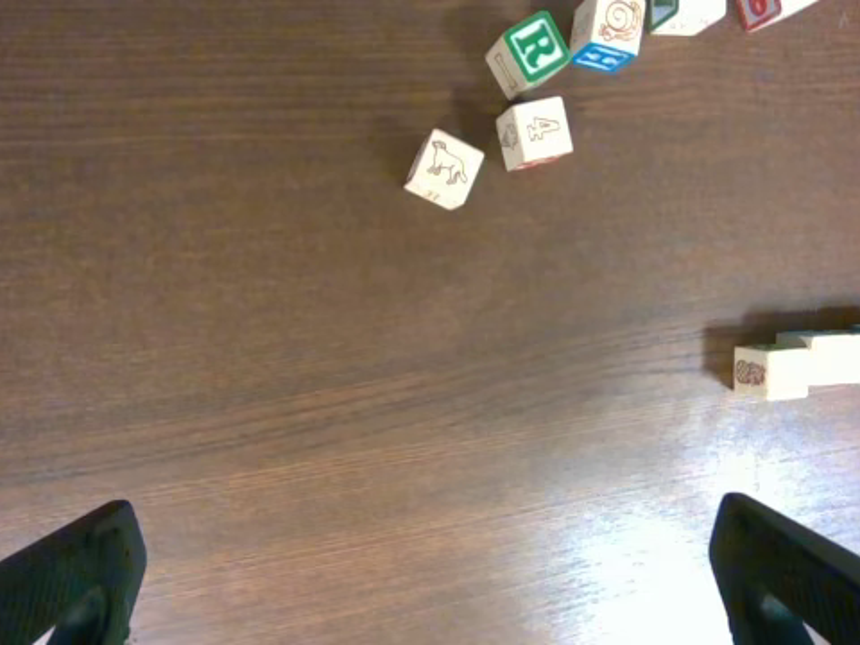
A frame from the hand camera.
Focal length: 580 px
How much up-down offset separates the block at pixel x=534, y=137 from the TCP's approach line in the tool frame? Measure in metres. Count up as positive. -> 0.025
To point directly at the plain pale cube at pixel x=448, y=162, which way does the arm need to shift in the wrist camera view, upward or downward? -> up
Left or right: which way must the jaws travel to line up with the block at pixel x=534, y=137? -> right
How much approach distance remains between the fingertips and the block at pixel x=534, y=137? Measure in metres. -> 0.254
